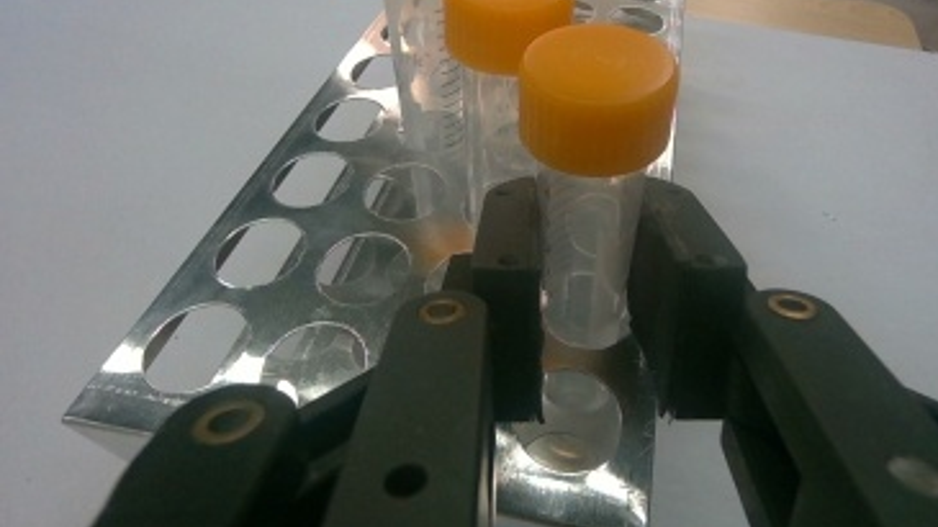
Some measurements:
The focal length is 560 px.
Question: How wide do my fingers need to spread to hold the orange screw cap at (592, 168)?
Answer: about 0.018 meters

Question: Distance of the perforated shiny metal rack at (260, 296) from the lens?
Answer: about 0.112 meters

